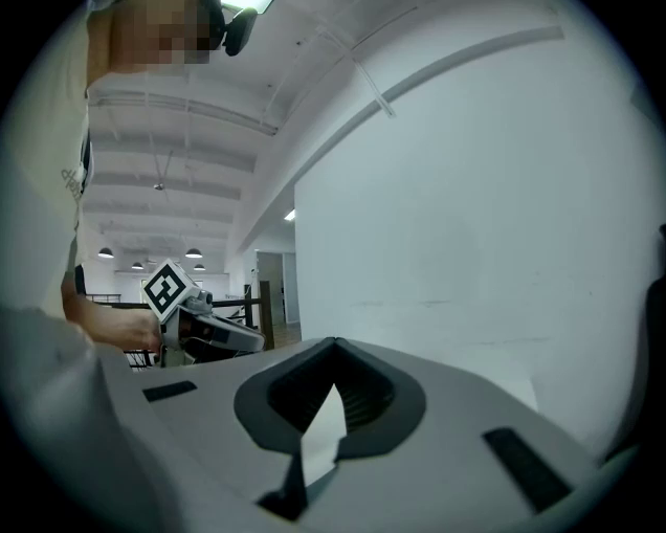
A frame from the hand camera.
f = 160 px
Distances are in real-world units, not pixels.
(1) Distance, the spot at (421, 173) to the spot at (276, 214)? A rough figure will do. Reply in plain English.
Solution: It comes to 6 feet.
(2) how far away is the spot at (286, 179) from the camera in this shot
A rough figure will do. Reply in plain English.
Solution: Its depth is about 5 feet.
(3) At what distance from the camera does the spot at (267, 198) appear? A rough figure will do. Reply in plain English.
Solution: Its depth is about 6 feet.
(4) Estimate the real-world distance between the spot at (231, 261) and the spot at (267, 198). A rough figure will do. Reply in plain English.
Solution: It's about 13 feet.
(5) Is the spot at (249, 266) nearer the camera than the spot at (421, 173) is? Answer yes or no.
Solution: no
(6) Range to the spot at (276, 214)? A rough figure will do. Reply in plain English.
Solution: 6 feet or so.
